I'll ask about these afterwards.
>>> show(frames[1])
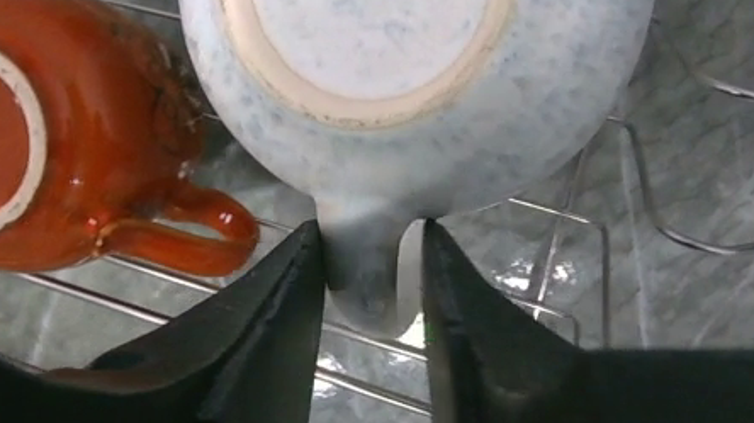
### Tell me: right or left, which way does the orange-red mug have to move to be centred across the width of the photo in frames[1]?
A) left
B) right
B)

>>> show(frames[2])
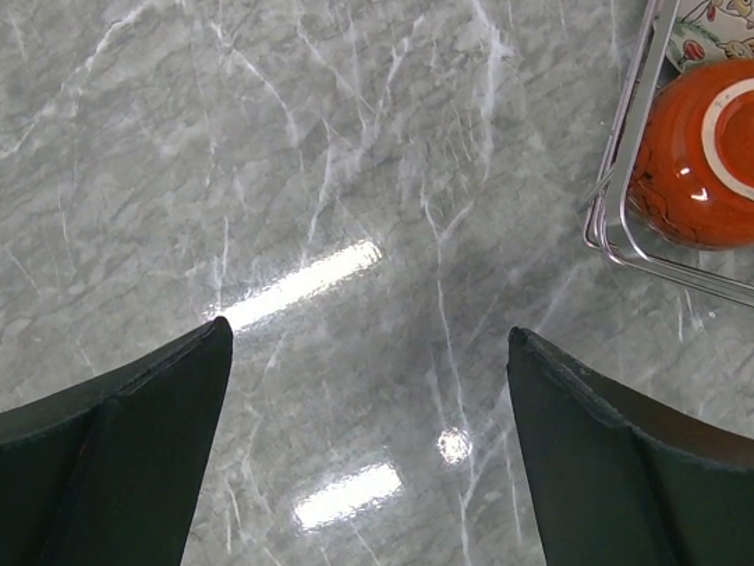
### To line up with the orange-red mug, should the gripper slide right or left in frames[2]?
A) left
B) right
B)

